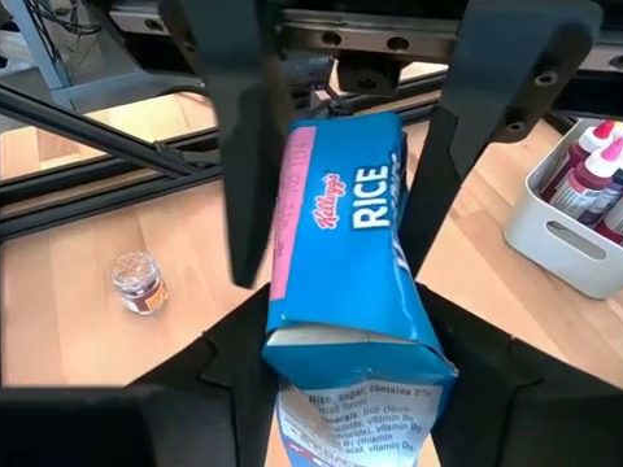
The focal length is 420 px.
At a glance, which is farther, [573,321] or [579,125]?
[579,125]

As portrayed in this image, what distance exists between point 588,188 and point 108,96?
172.1 cm

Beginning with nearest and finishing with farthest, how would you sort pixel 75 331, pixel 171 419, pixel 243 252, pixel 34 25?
1. pixel 171 419
2. pixel 243 252
3. pixel 75 331
4. pixel 34 25

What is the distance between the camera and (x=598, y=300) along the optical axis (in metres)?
0.434

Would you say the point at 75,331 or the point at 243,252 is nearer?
the point at 243,252

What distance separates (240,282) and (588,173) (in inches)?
17.39

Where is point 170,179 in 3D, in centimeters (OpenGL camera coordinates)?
(-16.3, 6.2, -48.7)

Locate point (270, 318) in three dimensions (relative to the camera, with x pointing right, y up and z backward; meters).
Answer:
(-0.008, -0.016, -0.082)

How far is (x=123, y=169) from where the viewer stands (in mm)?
493

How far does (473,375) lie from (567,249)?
1.342 ft

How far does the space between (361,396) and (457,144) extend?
6.2 centimetres

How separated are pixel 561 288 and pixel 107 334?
0.454 m

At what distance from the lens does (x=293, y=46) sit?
13.4 cm

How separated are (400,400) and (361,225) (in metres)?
0.035

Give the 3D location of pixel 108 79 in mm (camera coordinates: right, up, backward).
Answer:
(-788, 596, -1616)

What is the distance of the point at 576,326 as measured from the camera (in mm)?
415

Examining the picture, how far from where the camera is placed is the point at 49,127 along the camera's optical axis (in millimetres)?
377

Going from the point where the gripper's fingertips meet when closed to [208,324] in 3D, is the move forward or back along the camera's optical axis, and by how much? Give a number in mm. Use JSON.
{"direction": "forward", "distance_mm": 290}

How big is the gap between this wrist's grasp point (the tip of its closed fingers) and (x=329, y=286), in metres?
0.030

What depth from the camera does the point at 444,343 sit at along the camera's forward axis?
80 millimetres

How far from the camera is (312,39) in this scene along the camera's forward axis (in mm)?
130

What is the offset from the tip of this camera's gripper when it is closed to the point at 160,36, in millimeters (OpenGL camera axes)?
(-64, 89, -42)

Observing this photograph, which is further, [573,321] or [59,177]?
[59,177]

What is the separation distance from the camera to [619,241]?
45.5cm

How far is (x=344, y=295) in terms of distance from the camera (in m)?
0.079

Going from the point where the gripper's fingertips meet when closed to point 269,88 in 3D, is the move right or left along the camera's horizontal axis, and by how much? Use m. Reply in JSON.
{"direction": "left", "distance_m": 0.021}

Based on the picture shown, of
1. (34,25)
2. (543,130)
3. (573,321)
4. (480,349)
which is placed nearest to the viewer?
(480,349)
